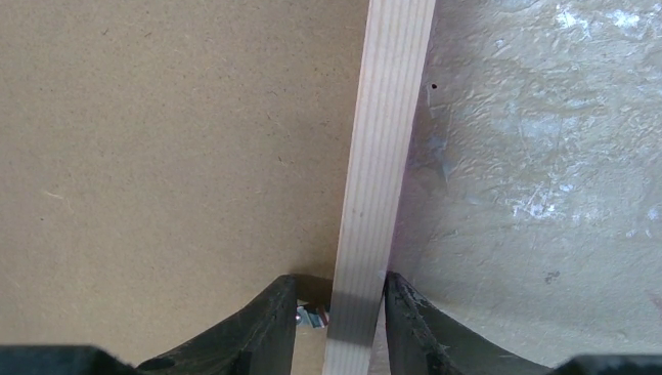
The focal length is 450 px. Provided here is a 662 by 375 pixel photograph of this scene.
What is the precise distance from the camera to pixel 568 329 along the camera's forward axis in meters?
0.143

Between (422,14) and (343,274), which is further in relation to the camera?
(343,274)

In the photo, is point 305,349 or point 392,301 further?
point 305,349

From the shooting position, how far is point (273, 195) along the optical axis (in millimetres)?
150

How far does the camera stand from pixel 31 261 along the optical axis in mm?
192

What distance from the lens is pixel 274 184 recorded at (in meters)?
0.148

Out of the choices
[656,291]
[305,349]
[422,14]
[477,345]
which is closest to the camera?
[477,345]

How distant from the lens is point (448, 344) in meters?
0.082

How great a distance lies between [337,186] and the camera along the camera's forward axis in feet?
0.471

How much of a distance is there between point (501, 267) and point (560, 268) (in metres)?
0.018

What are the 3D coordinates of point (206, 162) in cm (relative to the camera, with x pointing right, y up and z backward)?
(-4.2, 0.8, -15.1)

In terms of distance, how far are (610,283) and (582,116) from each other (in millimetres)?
54

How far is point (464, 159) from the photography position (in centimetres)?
13.1

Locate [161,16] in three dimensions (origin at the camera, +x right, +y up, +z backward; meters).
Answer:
(-0.051, 0.051, -0.137)

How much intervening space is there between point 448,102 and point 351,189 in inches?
1.46

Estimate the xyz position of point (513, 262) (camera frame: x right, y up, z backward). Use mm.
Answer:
(58, -24, -139)

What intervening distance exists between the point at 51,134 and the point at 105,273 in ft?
0.190

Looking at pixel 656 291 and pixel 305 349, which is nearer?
pixel 656 291

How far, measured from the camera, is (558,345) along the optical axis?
146 mm

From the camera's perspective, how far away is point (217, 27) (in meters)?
0.134

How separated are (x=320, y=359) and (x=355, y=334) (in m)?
0.036

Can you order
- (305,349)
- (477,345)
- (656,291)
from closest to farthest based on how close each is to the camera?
(477,345), (656,291), (305,349)

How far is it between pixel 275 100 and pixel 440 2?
0.055 metres
